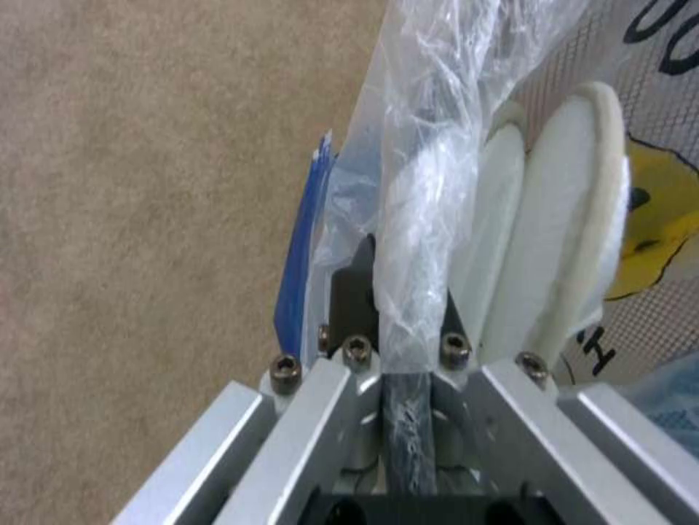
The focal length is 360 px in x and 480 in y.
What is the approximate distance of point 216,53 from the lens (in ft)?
1.594

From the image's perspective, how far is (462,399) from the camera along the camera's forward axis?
0.311 ft

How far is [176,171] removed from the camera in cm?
42.4

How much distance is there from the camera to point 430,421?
99mm

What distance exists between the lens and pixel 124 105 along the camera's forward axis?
43.1 centimetres

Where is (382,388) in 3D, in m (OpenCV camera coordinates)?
(0.009, 0.026, 0.102)

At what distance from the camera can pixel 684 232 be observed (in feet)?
0.585

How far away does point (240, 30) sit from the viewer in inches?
19.98

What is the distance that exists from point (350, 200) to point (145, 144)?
37.1cm

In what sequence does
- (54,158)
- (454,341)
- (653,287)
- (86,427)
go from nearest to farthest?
(454,341), (653,287), (86,427), (54,158)

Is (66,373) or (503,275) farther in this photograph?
(66,373)

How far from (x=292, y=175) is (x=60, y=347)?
0.920ft

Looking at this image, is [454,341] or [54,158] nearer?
[454,341]

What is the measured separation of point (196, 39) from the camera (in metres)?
0.485

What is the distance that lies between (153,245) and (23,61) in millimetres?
239

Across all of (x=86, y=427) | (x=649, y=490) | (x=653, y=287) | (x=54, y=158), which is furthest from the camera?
(x=54, y=158)

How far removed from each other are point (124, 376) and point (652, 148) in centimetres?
43.2

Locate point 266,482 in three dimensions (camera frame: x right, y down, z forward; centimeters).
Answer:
(-1.5, 2.9, 6.4)

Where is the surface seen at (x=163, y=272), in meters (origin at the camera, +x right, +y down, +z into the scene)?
(-0.205, 0.005, 0.388)

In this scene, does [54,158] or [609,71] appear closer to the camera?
[609,71]

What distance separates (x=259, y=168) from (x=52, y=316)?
0.803 feet

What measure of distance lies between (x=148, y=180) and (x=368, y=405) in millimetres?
410

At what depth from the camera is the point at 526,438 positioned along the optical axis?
74mm
